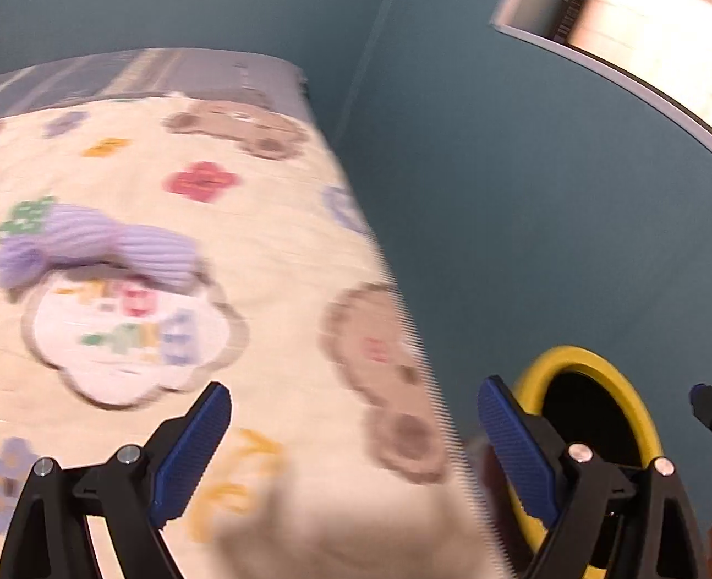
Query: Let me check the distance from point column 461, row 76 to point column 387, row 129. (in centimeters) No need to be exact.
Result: ~43 centimetres
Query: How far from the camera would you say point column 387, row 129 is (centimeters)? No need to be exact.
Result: ~114 centimetres
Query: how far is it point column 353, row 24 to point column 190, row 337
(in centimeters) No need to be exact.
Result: ~153 centimetres
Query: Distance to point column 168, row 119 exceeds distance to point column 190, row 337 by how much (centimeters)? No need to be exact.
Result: ~18 centimetres
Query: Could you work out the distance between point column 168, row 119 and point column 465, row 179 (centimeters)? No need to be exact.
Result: ~66 centimetres
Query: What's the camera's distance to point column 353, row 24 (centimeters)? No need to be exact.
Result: ~116 centimetres
